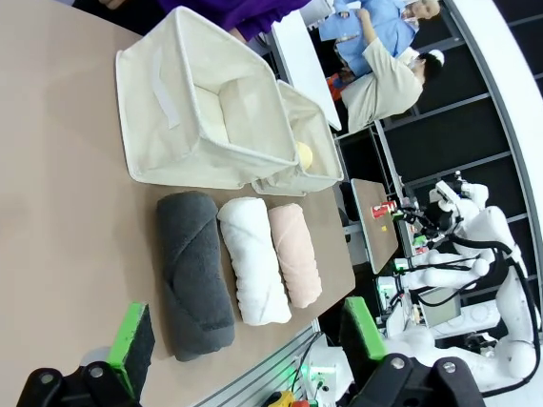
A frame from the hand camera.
Query: 5 cm: is the dark grey towel wider than that?
Result: Yes
Query: Need the closer of the dark grey towel and the counter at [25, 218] to the camera.
Result: The counter
Query: How long is the dark grey towel, as best you can tell, in centimetres?
Result: 20.6 cm
